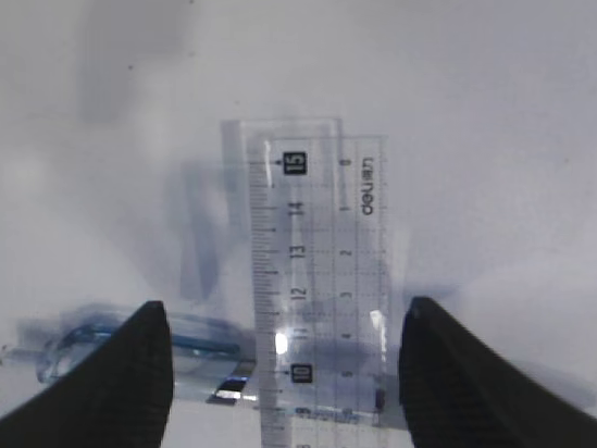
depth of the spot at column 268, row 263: 12.3 cm
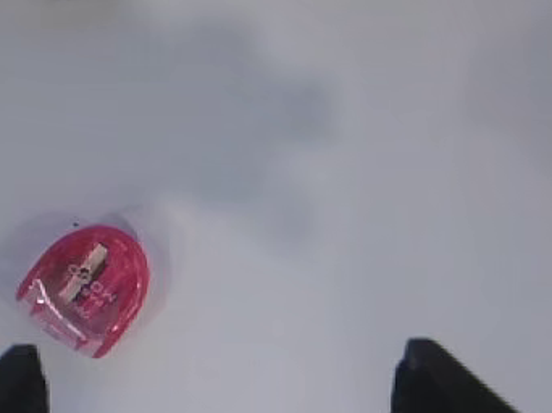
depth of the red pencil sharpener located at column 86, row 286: 25.5 cm
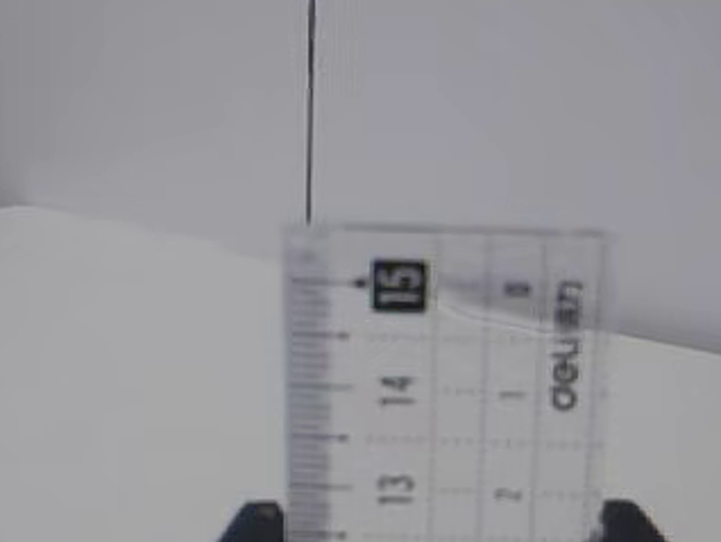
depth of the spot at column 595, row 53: 80.9 cm
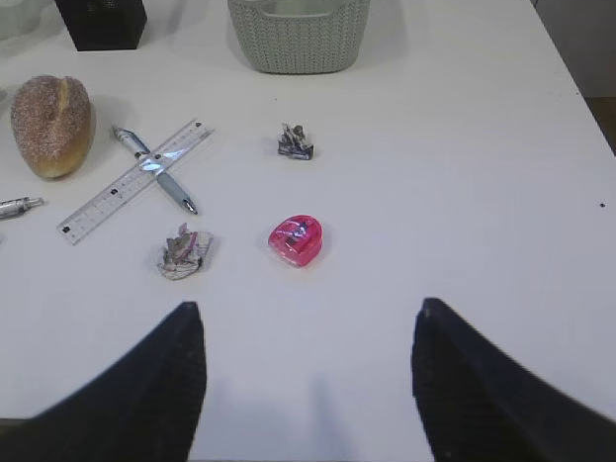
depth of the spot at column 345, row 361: 34.1 cm
